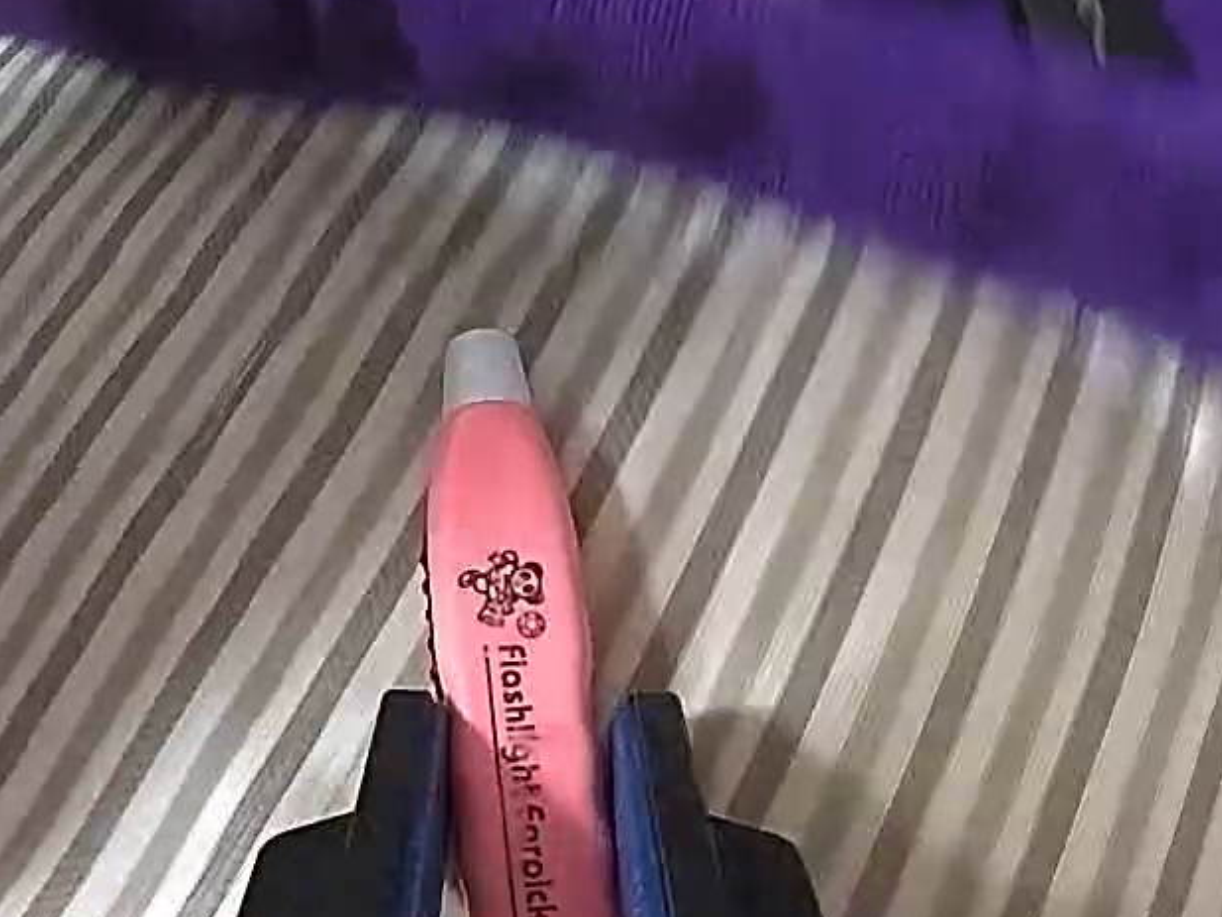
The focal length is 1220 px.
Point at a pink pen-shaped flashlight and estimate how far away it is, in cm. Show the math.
Pixel: (515, 660)
Endpoints: (453, 740), (595, 726)
Apparent size = sqrt((595 - 453)^2 + (740 - 726)^2) = 143 px
Actual size ≈ 1.4 cm
Distance = focal length * actual size / apparent size = 1220 * 1.4 / 143 = 11.9 cm
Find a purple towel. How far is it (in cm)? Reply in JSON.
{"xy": [1100, 105], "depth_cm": 11.3}
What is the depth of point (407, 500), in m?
0.143
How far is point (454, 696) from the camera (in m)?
0.120
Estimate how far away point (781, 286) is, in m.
0.151
